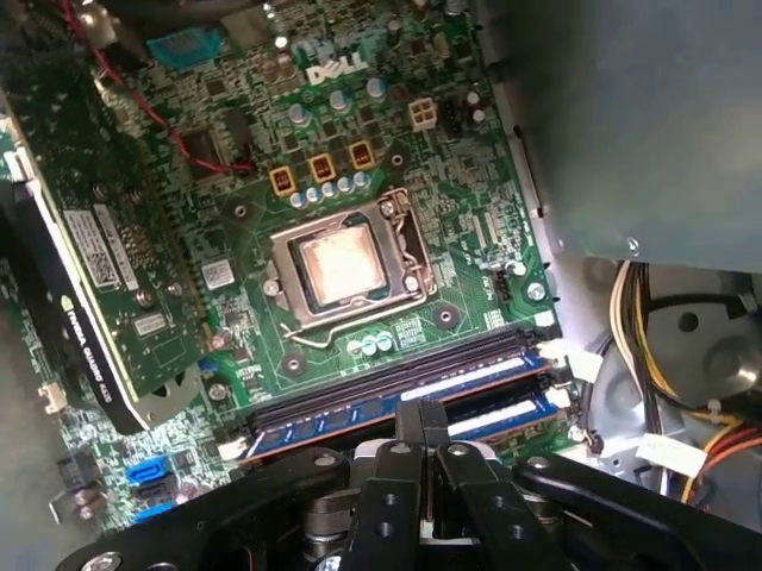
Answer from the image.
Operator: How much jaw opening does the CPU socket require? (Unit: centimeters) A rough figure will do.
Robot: 5
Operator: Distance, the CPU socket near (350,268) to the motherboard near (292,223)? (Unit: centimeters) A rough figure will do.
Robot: 3
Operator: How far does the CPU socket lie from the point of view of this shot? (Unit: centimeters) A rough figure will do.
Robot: 21
